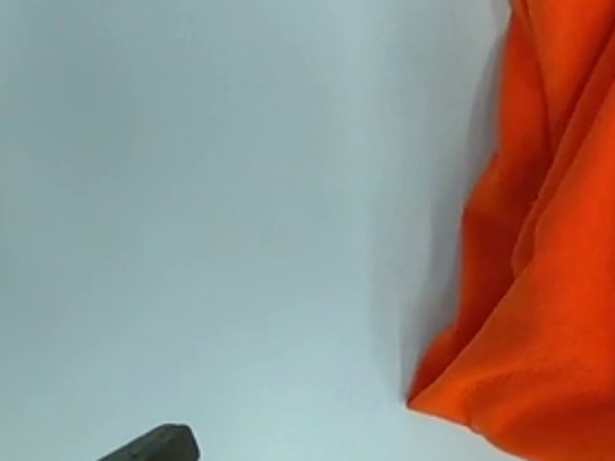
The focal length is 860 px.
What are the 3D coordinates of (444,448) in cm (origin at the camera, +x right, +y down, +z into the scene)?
(4.1, 6.6, 25.2)

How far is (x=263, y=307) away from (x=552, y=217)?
0.081m

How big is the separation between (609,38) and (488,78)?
0.033 metres

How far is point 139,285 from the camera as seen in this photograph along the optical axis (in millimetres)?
233

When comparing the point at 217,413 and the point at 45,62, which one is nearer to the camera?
the point at 45,62

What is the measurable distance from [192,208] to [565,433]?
0.381 feet

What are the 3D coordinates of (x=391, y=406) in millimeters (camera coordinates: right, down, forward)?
(24, 51, 248)

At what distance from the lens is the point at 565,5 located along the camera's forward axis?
0.721 feet

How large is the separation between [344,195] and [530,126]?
54mm

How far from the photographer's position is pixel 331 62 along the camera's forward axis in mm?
228

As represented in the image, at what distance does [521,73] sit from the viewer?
231mm

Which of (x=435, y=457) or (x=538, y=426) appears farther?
(x=435, y=457)

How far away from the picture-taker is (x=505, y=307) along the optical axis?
0.224m

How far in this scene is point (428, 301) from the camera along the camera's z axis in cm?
24.3

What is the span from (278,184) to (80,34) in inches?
2.27

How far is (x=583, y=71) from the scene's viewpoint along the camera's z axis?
0.733 ft

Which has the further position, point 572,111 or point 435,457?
point 435,457

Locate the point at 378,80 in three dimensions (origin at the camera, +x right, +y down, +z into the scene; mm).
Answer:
(19, -38, 230)

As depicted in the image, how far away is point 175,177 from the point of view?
229 mm

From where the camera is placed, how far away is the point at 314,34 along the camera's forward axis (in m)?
0.226

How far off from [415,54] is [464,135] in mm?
25
